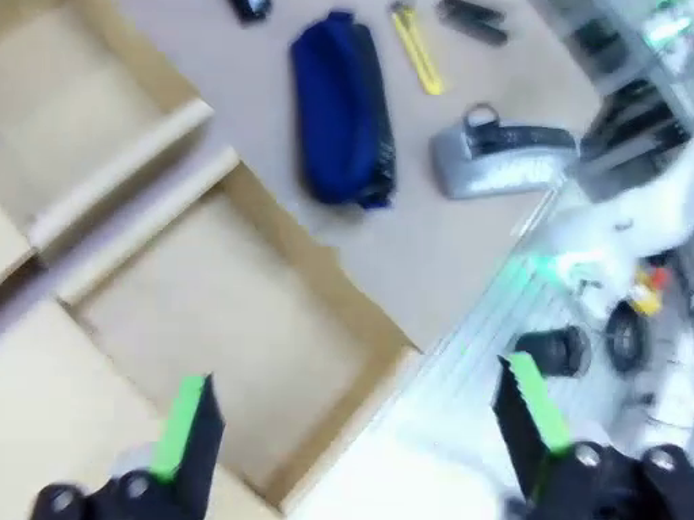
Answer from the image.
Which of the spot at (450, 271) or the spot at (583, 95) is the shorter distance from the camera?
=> The spot at (450, 271).
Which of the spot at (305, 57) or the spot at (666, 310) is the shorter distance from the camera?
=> The spot at (305, 57).
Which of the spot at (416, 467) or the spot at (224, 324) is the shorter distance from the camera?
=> The spot at (224, 324).
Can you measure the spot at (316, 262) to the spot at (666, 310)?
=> 0.866 m.
